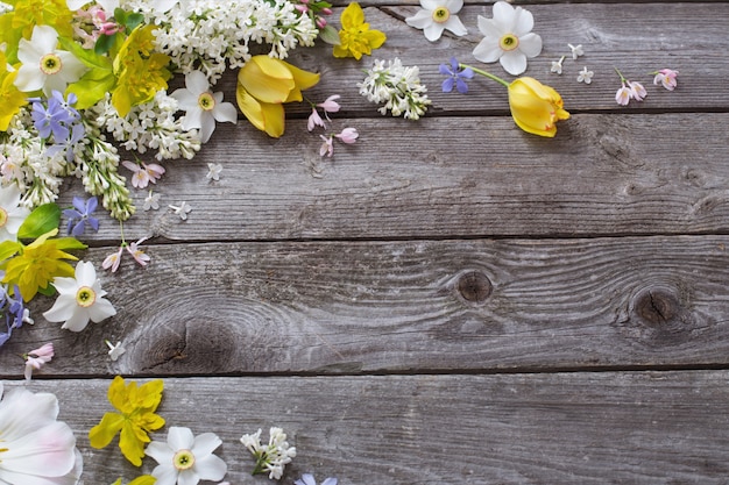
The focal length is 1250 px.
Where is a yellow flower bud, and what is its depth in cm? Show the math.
Position in the image: (270, 91)
Endpoints: (249, 120), (289, 64)
Apparent size = sqrt((289 - 249)^2 + (120 - 64)^2) = 69 px
True size ≈ 6.3 cm
Distance = focal length * true size / apparent size = 1250 * 6.3 / 69 = 114.1 cm
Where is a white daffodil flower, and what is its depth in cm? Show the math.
Position in the image: (79, 299)
Endpoints: (65, 327), (94, 269)
Apparent size = sqrt((94 - 65)^2 + (327 - 269)^2) = 65 px
True size ≈ 5.7 cm
Distance = focal length * true size / apparent size = 1250 * 5.7 / 65 = 109.6 cm
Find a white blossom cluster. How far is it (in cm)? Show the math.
Position in the image: (148, 127)
Endpoints: (89, 109), (199, 142)
Apparent size = sqrt((199 - 89)^2 + (142 - 109)^2) = 115 px
True size ≈ 10.4 cm
Distance = focal length * true size / apparent size = 1250 * 10.4 / 115 = 113.0 cm
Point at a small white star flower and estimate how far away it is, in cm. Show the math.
Position in the image: (203, 106)
Endpoints: (185, 76), (214, 128)
Apparent size = sqrt((214 - 185)^2 + (128 - 76)^2) = 60 px
True size ≈ 5.5 cm
Distance = focal length * true size / apparent size = 1250 * 5.5 / 60 = 114.6 cm
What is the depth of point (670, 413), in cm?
109.3
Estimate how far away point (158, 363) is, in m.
1.11
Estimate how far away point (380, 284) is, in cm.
112.3
